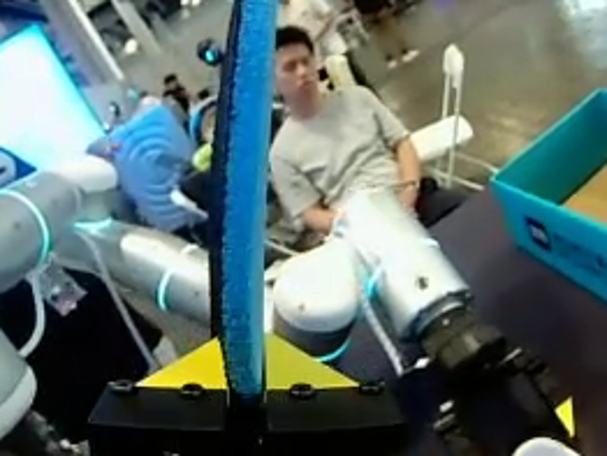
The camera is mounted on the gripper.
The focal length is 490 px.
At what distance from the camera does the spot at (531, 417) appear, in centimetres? 41.4 centimetres.
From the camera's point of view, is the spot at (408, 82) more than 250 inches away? Nope.
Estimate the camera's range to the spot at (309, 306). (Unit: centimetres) 51.6 centimetres.
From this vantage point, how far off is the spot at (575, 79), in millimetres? 3019 millimetres.
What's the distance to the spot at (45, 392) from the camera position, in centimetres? 95.4 centimetres.
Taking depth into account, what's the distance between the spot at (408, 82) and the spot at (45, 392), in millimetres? 4875 millimetres.
